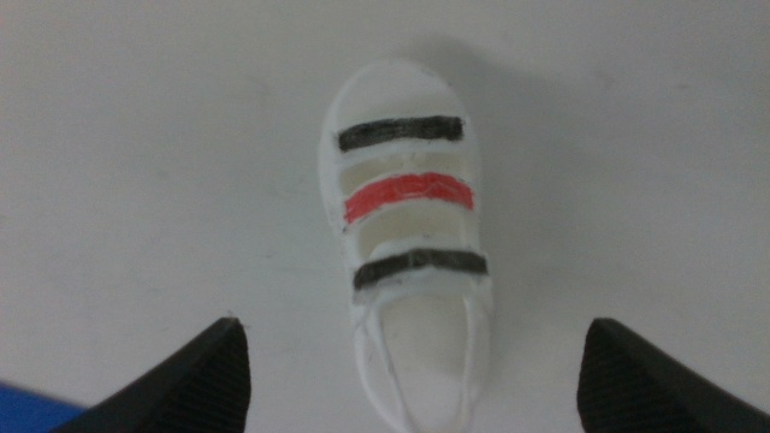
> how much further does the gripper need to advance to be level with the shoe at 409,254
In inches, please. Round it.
roughly 2 in
